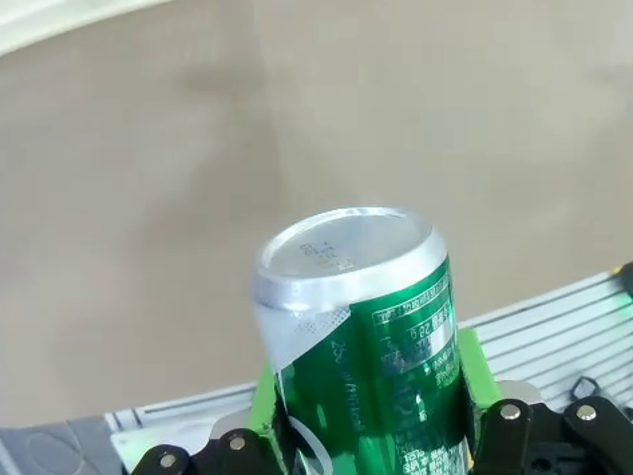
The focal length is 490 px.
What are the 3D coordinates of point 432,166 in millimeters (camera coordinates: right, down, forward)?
(108, -66, 441)

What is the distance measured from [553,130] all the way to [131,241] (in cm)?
43.2

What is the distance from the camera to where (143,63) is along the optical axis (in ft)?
1.149

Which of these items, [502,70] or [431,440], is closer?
[431,440]

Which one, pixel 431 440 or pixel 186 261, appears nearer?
pixel 431 440

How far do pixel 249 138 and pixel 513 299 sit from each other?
0.330 m

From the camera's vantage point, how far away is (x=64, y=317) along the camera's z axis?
371mm

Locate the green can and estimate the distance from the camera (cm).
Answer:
(366,349), 10.7 cm

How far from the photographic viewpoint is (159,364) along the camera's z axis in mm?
403

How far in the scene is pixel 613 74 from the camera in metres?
0.482

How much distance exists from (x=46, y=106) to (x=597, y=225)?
1.940 ft

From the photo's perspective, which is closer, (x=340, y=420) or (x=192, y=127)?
(x=340, y=420)

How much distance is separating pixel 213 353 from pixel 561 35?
0.483m

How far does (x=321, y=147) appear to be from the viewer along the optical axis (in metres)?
0.409

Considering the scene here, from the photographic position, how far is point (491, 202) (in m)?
0.468

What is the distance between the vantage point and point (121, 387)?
39.6 cm

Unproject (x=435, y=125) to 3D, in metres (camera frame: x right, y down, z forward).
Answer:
(0.110, -0.104, 0.433)

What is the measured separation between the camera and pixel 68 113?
0.341 meters
